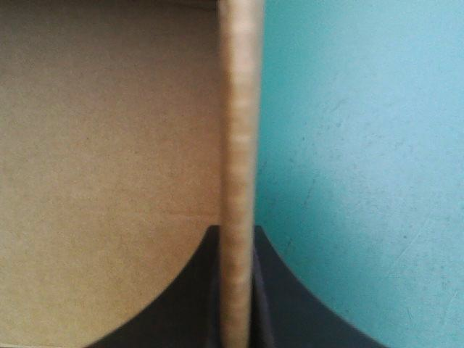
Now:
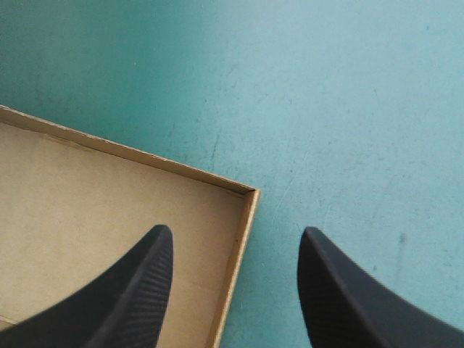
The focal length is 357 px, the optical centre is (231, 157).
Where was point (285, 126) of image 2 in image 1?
[401, 178]
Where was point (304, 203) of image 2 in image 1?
[420, 282]
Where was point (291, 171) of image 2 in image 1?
[404, 237]
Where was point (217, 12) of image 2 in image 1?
[328, 39]
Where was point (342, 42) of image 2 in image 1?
out of view
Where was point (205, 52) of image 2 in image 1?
[309, 83]
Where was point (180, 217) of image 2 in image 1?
hidden
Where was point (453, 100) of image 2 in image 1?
out of view
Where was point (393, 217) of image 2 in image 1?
out of view
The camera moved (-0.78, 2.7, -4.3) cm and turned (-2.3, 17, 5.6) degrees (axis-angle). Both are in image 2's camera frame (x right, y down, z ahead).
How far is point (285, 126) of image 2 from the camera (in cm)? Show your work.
In image 1: (401, 178)
Lens distortion: small
With the camera's turn undone = (401, 178) rotated by (2.3, -17, -5.6) degrees = (285, 152)
Parallax in y = 152 - 126 = 26 px
Pixels from centre = 152 - 157 = -5 px
Depth = (focal length · move down - pixels from centre · move ahead) / parallax = (357 · 2.7 - (-5) · (-4.3)) / 26 = (963.9 - 21.5) / 26 = 942.4 / 26 = 36.2 cm
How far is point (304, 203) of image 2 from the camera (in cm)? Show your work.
In image 1: (420, 282)
Lens distortion: small
With the camera's turn undone = (420, 282) rotated by (2.3, -17, -5.6) degrees = (307, 242)
Parallax in y = 242 - 203 = 39 px
Pixels from centre = 242 - 157 = 85 px
Depth = (focal length · move down - pixels from centre · move ahead) / parallax = (357 · 2.7 - 85 · (-4.3)) / 39 = (963.9 - (-365.5)) / 39 = 1329.4 / 39 = 34.1 cm
